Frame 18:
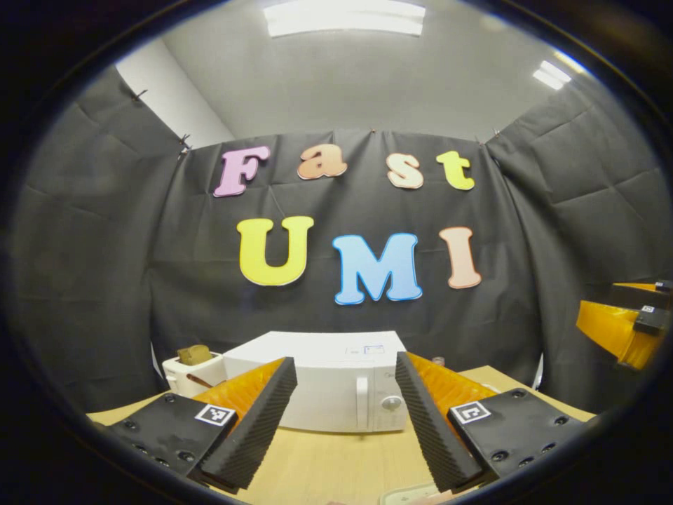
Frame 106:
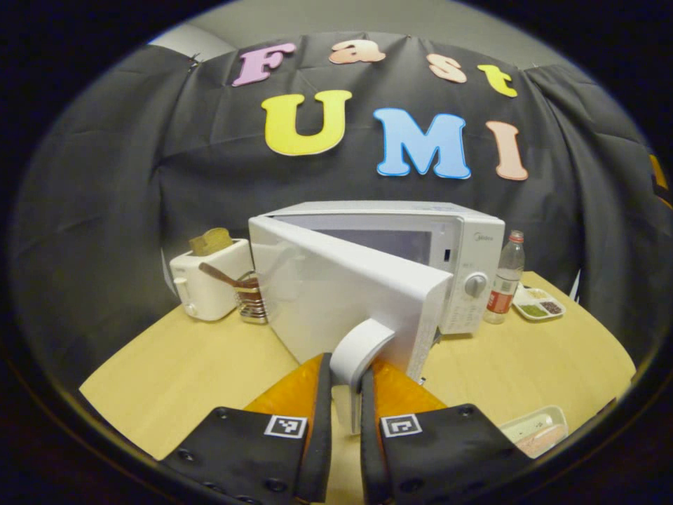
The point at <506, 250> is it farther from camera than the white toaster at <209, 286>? no
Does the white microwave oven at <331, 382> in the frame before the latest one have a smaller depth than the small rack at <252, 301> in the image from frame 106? yes
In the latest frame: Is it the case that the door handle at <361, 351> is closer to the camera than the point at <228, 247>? yes
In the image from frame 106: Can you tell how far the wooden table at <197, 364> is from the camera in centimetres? 32.4 centimeters
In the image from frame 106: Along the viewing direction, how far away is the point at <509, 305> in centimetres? 40.1 centimeters
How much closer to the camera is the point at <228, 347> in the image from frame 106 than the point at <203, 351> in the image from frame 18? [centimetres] 20.9 centimeters
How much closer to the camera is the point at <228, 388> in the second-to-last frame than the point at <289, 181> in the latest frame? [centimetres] 69.6 centimeters
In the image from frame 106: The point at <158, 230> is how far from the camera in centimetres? 74.2 centimeters
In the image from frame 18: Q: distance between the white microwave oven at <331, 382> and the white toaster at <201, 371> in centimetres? 44.2 centimeters
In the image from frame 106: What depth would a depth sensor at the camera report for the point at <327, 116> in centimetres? 70.8 centimeters
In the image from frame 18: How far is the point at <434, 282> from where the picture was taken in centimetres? 91.7 centimeters
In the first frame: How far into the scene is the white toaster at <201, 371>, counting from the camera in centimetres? 51.1 centimeters
